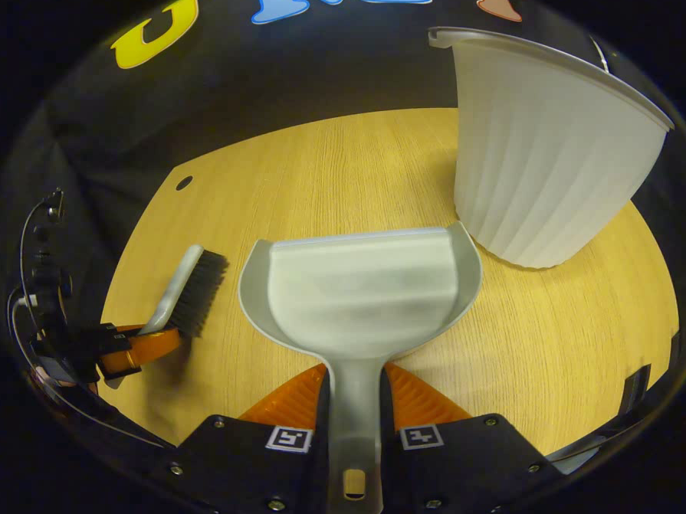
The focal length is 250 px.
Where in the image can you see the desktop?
(320, 168)

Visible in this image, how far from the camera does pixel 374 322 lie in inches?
6.77

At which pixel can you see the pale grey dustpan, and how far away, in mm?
[362,286], 189 mm

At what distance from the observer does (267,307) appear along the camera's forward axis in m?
0.18

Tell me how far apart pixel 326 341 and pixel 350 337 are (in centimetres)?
1.7

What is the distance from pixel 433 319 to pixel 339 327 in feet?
0.22

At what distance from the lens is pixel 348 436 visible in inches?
3.59

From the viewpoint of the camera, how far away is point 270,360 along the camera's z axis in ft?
0.65

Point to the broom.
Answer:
(185,291)

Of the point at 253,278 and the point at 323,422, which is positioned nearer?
the point at 323,422

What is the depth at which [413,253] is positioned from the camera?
0.640 feet

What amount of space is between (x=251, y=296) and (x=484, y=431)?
6.56 inches

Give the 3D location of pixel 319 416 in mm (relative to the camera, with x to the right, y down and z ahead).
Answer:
(-10, 73, 83)

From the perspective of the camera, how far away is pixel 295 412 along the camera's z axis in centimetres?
8.5

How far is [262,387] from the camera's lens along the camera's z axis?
0.606 ft

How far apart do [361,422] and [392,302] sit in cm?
10.1

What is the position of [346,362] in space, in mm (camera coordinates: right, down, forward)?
(2, 64, 125)

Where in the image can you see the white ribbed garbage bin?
(542,152)

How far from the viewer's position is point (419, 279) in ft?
0.60

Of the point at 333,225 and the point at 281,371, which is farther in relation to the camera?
the point at 333,225

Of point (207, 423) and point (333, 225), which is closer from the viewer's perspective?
point (207, 423)
